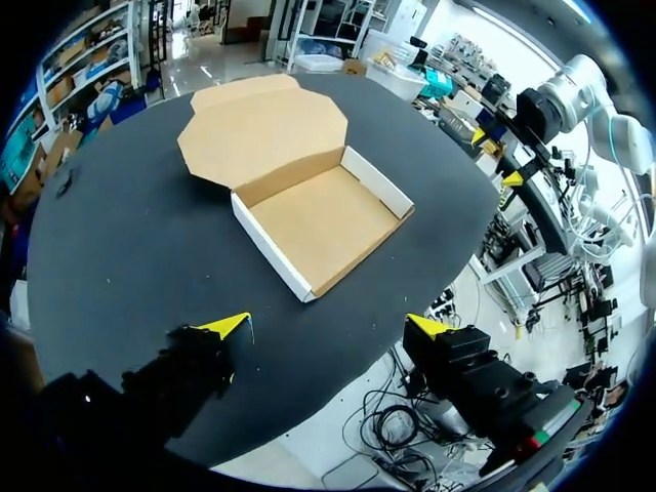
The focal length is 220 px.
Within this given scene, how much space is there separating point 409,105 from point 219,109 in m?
0.653

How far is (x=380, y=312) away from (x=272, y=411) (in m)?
0.167

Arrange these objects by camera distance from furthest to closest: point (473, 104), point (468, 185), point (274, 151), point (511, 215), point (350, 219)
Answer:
point (473, 104), point (511, 215), point (468, 185), point (350, 219), point (274, 151)

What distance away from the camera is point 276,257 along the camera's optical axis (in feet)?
0.678

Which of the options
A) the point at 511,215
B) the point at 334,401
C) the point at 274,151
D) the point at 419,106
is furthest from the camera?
the point at 511,215

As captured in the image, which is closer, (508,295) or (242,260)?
(242,260)

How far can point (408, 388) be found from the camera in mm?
764

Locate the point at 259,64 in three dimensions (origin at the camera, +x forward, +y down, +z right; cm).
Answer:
(234.0, -268.6, -106.3)

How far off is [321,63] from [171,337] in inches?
85.38

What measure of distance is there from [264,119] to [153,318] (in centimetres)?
28.5

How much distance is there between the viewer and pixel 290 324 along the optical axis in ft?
0.690

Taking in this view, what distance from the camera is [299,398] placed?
175mm

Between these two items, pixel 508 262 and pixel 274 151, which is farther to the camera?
pixel 508 262

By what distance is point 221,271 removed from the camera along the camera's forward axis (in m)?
0.216

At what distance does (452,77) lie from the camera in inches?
112.00

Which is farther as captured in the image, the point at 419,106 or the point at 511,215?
the point at 511,215

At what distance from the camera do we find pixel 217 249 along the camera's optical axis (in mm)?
225

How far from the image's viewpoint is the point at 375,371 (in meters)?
0.796

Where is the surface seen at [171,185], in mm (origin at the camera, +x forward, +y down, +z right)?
(246, -81, -230)

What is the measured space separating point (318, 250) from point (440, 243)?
8.02 inches

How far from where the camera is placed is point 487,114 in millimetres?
2679

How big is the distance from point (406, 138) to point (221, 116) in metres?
0.410

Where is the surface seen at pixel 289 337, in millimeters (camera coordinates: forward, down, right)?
(203, 99, -41)
